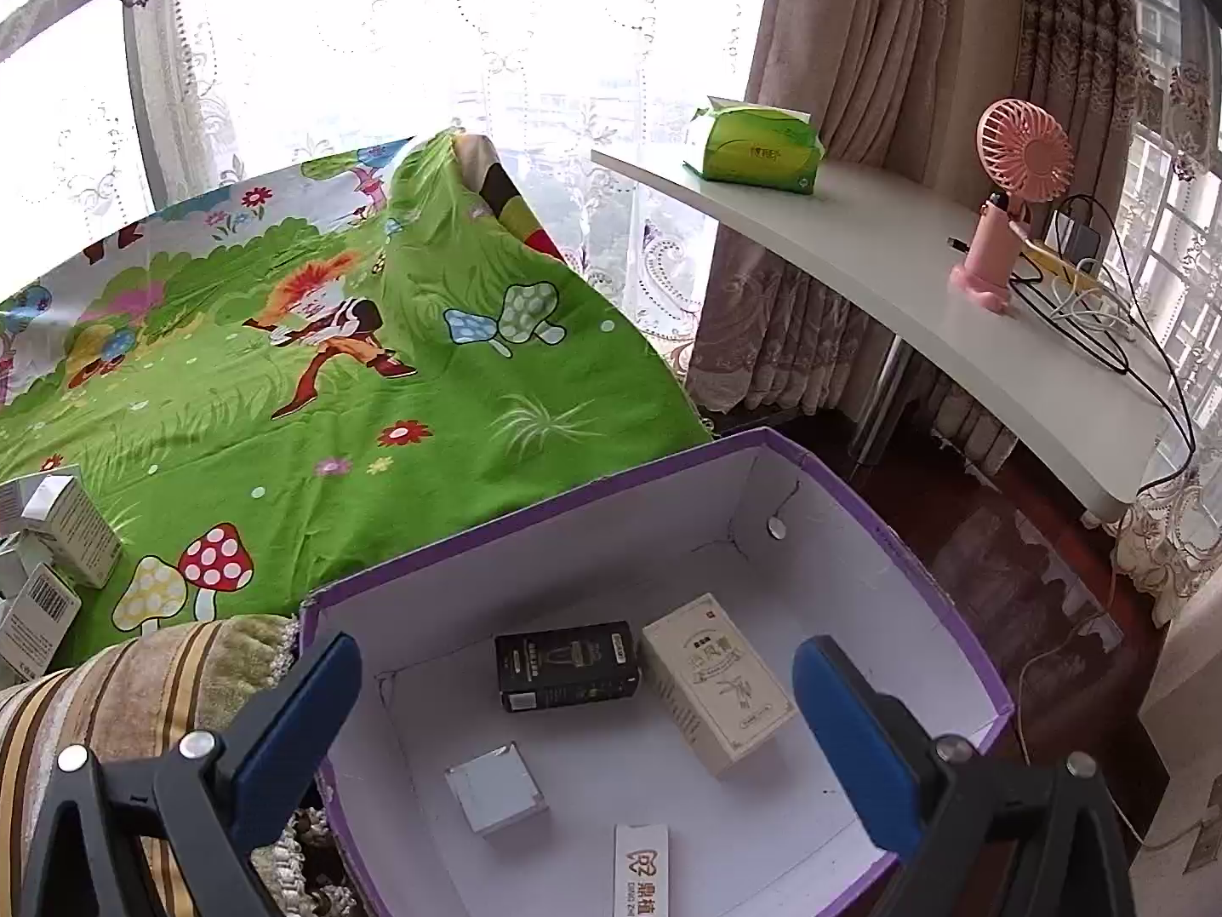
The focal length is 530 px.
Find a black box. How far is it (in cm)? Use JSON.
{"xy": [568, 664], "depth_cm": 29.1}
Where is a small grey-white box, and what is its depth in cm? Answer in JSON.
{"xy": [497, 788], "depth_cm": 24.3}
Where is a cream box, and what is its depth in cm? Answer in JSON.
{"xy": [716, 685], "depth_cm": 27.0}
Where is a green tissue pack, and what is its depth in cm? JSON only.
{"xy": [755, 149], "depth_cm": 43.5}
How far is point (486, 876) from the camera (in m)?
0.23
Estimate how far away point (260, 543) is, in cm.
26.5
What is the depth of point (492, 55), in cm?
53.9
